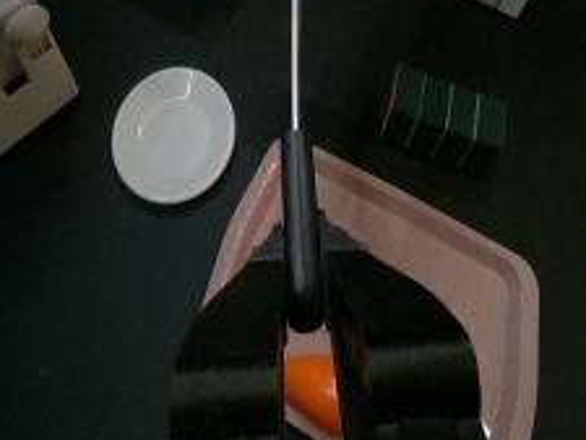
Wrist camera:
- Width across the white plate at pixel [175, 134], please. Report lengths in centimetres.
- Roughly 9.3 centimetres.
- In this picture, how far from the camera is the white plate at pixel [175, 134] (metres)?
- Roughly 0.324 metres.
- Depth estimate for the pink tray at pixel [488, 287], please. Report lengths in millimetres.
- Roughly 291 millimetres.
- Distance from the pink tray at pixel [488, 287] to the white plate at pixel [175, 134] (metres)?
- Roughly 0.250 metres.
